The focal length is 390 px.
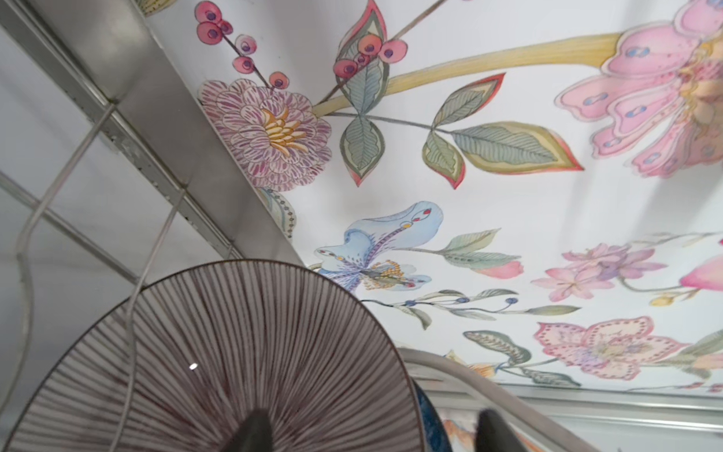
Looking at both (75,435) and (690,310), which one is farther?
(690,310)

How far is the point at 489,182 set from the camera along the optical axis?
0.259m

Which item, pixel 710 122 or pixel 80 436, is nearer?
pixel 80 436

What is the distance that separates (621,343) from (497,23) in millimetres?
391

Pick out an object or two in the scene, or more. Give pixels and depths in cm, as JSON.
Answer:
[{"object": "ribbed bowl", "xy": [311, 360], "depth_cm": 14.2}]

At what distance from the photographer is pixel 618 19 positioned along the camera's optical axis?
165 millimetres

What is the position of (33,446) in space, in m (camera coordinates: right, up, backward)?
(-0.090, -0.056, -0.111)

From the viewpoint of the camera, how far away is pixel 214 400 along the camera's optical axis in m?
0.150

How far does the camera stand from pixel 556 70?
18.8cm

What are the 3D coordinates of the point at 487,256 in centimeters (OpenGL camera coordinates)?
(10.9, -2.4, -33.2)

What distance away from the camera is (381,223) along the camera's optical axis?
0.314 meters

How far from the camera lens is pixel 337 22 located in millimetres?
179

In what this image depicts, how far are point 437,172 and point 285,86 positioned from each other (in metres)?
0.111

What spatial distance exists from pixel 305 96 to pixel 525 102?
12.1cm

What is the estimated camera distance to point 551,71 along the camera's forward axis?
0.619 ft

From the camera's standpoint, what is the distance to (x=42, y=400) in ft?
0.374

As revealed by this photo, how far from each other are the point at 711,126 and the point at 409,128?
0.162 meters

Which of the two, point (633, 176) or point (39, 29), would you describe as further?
point (633, 176)
